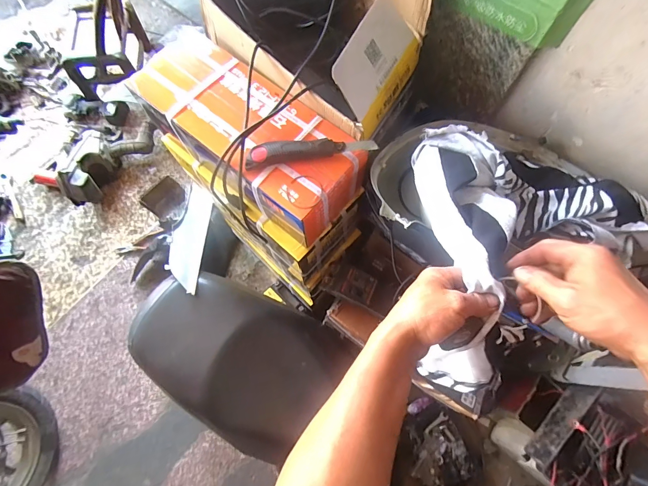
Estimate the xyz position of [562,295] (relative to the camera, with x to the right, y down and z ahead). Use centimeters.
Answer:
(21.0, 4.6, 30.3)

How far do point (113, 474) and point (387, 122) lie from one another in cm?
124.4

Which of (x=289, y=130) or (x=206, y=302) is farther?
(x=206, y=302)

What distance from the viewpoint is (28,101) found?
4.813ft

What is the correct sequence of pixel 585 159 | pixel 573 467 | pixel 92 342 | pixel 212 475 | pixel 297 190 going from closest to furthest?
pixel 297 190 → pixel 585 159 → pixel 573 467 → pixel 212 475 → pixel 92 342

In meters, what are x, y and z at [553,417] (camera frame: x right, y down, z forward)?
(0.536, 0.407, 0.805)

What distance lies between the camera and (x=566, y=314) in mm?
302

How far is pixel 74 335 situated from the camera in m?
1.168

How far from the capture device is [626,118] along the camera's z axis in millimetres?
516

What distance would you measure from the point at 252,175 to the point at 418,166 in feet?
0.843

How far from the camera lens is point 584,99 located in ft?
1.755

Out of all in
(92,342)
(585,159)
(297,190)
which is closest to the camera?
(297,190)

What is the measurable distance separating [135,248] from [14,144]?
2.400 ft

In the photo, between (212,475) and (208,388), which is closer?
(208,388)

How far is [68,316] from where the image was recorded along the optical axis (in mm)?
1182

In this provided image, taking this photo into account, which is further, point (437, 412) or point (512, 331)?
point (437, 412)

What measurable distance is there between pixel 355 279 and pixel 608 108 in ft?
1.671

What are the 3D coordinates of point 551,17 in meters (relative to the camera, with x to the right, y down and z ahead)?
(0.309, -0.305, 0.467)

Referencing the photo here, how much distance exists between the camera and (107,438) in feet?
3.483

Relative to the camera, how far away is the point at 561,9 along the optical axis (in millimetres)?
454

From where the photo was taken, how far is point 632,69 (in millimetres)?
466

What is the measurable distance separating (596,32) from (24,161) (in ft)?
5.926

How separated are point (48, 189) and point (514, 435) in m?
1.805
